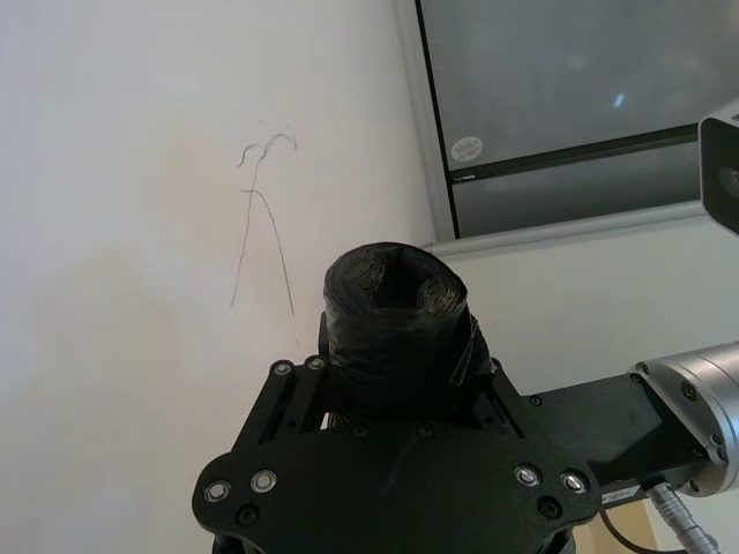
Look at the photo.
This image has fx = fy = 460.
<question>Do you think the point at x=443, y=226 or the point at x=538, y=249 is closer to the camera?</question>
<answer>point at x=538, y=249</answer>
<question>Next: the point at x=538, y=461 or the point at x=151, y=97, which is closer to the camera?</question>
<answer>point at x=538, y=461</answer>
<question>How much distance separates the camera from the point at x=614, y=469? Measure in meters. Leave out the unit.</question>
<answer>0.156</answer>
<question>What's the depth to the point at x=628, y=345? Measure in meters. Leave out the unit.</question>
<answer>0.797</answer>
